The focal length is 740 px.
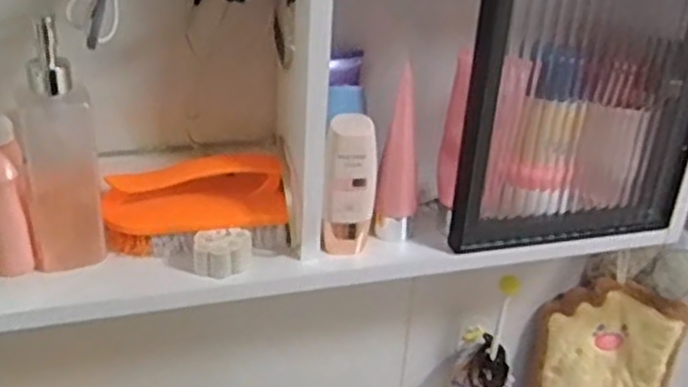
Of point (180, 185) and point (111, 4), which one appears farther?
point (180, 185)

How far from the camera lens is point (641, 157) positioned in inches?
23.88

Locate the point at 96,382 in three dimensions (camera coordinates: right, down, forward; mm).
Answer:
(-237, 181, 715)

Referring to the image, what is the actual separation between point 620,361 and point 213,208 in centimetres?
49.2

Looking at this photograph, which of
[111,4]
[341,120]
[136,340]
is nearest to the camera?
[111,4]

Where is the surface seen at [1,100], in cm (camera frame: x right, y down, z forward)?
(-23.4, -6.4, 50.6)

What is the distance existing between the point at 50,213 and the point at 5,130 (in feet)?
0.210

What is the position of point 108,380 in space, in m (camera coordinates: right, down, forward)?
(-0.229, 0.181, 0.722)

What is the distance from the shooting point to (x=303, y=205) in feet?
1.777

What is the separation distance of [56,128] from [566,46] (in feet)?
1.209

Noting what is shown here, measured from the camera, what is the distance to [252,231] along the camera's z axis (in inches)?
22.50

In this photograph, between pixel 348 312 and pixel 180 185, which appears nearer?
pixel 180 185

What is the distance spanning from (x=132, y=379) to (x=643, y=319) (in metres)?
0.518

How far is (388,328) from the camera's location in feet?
2.579

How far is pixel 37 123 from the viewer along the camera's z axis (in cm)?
48.9

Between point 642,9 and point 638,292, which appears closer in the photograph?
point 642,9

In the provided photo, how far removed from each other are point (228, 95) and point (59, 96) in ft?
0.434

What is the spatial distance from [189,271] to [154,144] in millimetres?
111

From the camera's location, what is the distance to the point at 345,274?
1.870 feet

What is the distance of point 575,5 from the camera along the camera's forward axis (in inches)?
20.81

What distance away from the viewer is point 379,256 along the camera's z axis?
582 millimetres

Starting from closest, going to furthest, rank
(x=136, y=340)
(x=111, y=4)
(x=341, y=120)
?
(x=111, y=4)
(x=341, y=120)
(x=136, y=340)

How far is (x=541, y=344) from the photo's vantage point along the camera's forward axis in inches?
31.39
